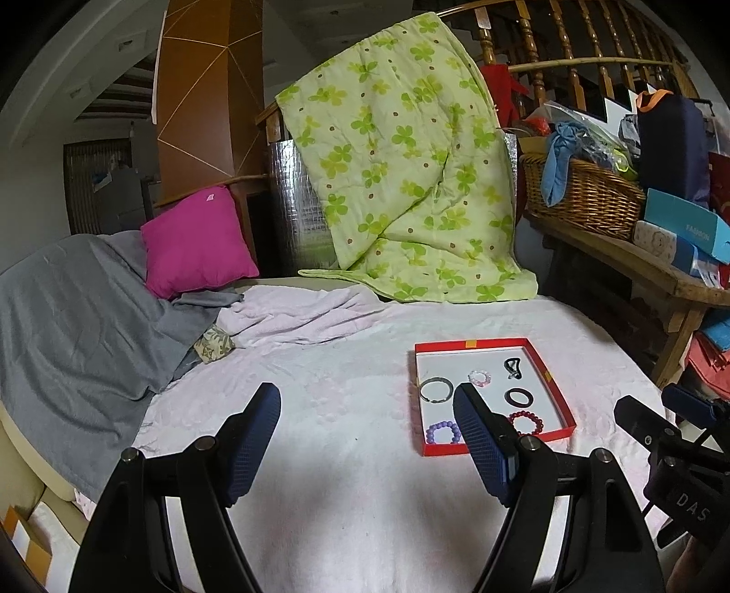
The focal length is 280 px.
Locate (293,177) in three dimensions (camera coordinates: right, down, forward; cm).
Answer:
(-29.8, -56.6, 104.2)

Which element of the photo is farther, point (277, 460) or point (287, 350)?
point (287, 350)

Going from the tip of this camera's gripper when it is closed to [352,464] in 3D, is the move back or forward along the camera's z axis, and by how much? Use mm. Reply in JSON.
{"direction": "forward", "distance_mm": 249}

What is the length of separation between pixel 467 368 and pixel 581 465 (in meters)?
0.502

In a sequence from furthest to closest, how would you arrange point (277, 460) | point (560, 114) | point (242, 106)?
point (242, 106), point (560, 114), point (277, 460)

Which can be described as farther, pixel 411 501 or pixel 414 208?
pixel 414 208

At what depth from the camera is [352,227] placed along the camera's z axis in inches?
39.77

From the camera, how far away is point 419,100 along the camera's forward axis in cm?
82.5

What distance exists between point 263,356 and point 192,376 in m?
0.200

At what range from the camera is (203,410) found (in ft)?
1.610

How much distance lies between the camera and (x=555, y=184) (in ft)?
2.006

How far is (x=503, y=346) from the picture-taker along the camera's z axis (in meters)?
0.576

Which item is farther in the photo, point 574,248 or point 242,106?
point 574,248

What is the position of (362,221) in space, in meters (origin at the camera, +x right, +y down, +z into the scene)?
(-0.010, -0.336, 0.995)

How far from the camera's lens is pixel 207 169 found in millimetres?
826

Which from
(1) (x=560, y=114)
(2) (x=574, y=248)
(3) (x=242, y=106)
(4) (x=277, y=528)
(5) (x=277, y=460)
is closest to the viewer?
(4) (x=277, y=528)

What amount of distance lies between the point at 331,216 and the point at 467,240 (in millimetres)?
521

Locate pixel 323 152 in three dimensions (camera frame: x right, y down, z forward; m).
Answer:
(-0.157, -0.615, 0.939)

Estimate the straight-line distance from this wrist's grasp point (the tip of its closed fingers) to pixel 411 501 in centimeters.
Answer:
29.3

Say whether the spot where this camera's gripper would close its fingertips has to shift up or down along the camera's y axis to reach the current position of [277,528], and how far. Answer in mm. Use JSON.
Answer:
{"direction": "down", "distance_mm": 255}

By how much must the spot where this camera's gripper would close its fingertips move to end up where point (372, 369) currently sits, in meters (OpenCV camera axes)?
(0.016, 0.083, 0.447)

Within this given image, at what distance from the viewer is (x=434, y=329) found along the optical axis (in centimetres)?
69.8

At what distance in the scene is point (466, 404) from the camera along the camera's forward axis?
103 mm

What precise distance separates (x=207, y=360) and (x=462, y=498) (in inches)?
26.24

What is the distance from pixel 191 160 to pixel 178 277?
19.26 inches

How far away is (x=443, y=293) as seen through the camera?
855mm

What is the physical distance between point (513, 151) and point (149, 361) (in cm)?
141.3
